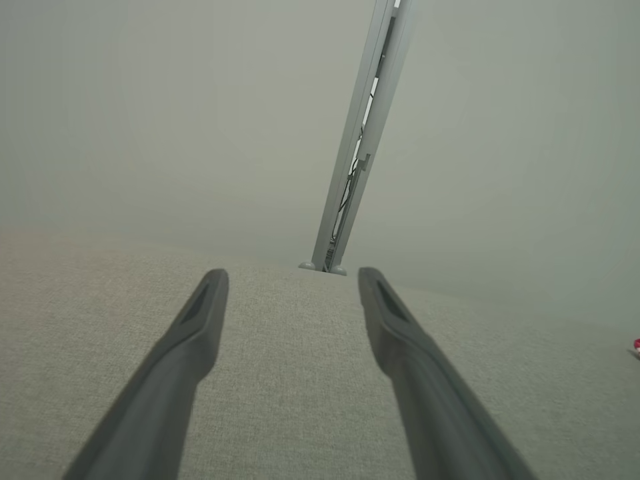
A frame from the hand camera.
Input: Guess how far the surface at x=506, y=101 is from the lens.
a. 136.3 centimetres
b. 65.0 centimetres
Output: b
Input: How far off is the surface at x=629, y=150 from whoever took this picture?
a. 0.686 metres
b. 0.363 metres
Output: a
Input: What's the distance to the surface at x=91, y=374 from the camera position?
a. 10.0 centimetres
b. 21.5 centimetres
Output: b
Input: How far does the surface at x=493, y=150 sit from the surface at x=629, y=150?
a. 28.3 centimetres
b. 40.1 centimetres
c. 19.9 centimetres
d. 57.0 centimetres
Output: a
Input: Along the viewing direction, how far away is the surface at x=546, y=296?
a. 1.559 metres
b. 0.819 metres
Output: b
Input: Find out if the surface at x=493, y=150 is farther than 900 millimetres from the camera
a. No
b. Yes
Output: a
